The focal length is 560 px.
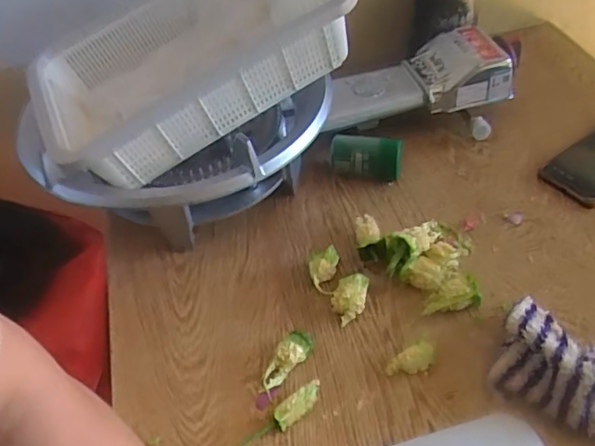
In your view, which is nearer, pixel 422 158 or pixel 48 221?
pixel 422 158

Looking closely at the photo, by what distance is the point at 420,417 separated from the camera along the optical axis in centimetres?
47.4

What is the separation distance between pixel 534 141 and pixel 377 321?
1.124 ft

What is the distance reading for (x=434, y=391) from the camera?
0.489m

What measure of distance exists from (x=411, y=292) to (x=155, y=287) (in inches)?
10.33

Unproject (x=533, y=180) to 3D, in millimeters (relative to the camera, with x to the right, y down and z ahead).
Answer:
(278, -50, 647)

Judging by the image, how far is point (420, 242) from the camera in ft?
1.813

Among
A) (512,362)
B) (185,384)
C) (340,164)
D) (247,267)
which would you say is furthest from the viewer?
(340,164)

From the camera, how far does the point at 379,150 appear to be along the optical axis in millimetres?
647

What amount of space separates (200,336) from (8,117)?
0.448 meters

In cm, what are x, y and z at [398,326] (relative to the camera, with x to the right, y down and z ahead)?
(9.7, 9.9, 53.5)

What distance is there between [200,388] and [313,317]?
122mm

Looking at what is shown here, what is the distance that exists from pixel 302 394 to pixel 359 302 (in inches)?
4.13

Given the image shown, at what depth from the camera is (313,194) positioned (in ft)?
2.232

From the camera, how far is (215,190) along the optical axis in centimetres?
52.1

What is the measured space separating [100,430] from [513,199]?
48.9 centimetres

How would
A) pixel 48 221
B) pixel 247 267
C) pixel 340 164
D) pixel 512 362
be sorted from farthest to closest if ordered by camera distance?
pixel 48 221
pixel 340 164
pixel 247 267
pixel 512 362

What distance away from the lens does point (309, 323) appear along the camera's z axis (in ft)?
1.784

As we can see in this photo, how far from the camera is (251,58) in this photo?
0.519 meters

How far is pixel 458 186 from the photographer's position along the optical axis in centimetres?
65.7

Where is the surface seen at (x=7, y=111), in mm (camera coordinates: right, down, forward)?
(-386, -149, 777)

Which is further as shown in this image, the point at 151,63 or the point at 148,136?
the point at 151,63
